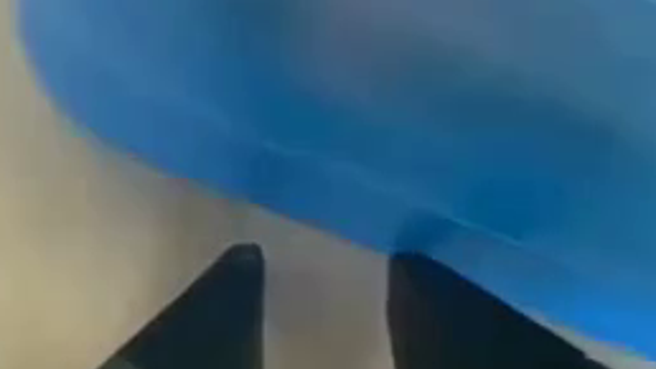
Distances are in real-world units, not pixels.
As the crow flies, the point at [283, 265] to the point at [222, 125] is 1 inch.
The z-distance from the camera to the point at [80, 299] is 4 inches.
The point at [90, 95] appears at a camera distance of 4 inches.
